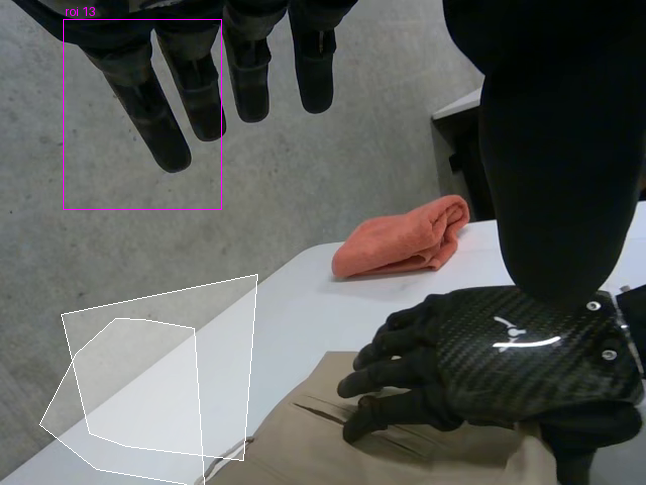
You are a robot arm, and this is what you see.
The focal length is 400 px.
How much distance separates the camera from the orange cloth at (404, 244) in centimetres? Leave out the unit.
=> 61.3
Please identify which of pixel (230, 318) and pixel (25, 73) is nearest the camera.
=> pixel (25, 73)
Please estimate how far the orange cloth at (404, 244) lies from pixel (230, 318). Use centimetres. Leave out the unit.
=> 36.4
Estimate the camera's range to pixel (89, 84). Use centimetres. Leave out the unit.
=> 65.6
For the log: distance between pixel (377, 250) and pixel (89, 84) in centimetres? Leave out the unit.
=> 55.2
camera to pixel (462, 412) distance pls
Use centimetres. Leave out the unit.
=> 21.2
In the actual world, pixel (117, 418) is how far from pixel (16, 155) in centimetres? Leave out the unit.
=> 40.8
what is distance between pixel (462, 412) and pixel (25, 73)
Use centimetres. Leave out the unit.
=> 73.3
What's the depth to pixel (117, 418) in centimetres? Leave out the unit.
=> 55.8
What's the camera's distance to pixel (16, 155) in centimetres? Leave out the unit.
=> 57.2
